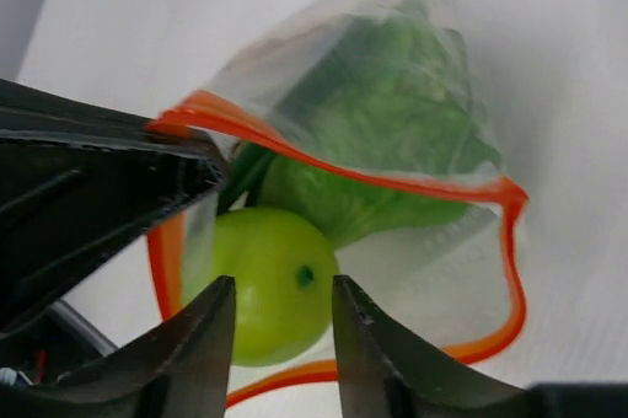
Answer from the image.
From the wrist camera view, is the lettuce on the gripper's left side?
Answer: No
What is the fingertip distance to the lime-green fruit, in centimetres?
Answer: 4.9 cm
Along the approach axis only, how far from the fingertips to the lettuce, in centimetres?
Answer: 6.7 cm
